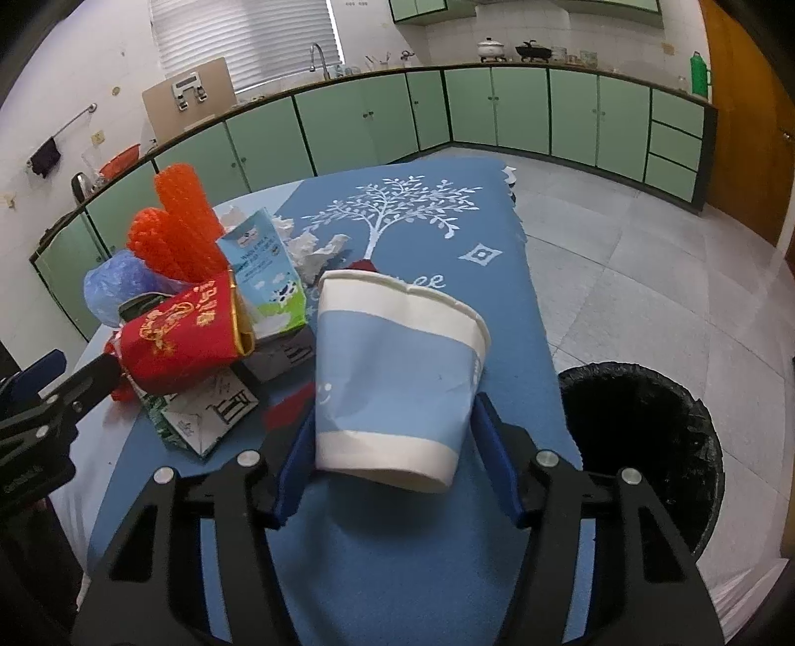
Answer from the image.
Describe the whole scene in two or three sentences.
A gripper holds a paper cup above a table covered with a blue cloth that has a white tree printed on it. A pile of rubbish, including a red packet and an orange netted item, sits on the left side of the table, and an open black bin stands on the floor to the right. Behind the table, a curved-looking row of green kitchen cabinets runs along a tiled wall.

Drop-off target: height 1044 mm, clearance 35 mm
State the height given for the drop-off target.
The drop-off target's height is 1044 mm.

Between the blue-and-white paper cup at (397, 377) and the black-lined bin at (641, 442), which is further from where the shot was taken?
The black-lined bin.

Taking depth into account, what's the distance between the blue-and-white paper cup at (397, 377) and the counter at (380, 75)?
226.5cm.

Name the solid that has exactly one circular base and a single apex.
That solid is a cone.

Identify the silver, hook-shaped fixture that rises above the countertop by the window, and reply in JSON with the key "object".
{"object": "faucet"}

